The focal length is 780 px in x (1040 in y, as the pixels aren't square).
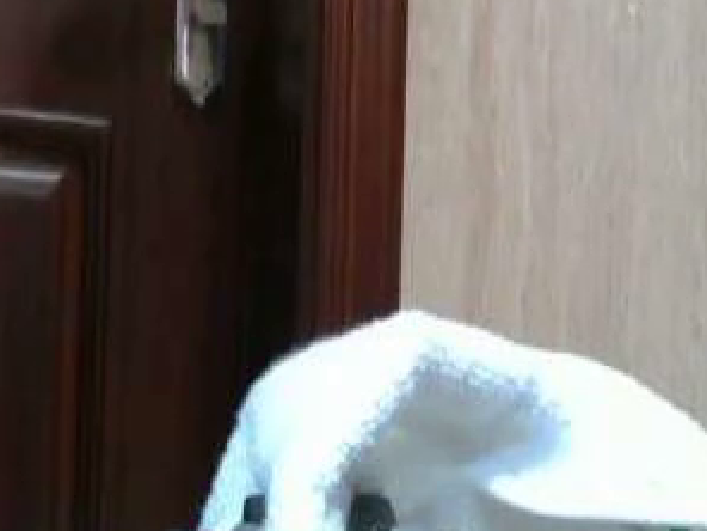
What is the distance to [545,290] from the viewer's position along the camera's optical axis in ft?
2.184

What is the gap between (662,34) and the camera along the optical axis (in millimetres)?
735

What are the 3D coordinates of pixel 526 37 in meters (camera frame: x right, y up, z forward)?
(0.139, 0.141, 0.654)

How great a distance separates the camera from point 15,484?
55.2 cm

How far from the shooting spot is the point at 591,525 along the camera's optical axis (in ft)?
0.721

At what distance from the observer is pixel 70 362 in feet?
1.868

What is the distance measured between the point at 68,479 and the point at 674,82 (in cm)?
59.1

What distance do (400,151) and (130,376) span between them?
0.244 meters

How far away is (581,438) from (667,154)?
1.863ft

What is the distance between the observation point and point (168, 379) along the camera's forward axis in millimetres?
603

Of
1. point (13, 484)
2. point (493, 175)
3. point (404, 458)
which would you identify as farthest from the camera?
point (493, 175)

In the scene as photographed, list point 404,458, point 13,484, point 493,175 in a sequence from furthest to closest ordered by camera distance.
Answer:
point 493,175 > point 13,484 > point 404,458

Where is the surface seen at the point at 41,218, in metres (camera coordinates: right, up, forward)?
(-0.234, 0.027, 0.558)

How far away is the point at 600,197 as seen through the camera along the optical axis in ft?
2.284

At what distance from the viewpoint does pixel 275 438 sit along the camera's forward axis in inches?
8.07

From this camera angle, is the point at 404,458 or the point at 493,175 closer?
the point at 404,458

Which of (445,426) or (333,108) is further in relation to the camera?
(333,108)

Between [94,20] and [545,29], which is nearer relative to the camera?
[94,20]

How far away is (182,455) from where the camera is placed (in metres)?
0.609

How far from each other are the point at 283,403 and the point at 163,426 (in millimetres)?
417

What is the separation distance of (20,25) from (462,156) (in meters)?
0.345

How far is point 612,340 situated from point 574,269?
0.213 feet

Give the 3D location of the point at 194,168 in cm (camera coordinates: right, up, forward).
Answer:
(-13.0, 5.9, 61.2)
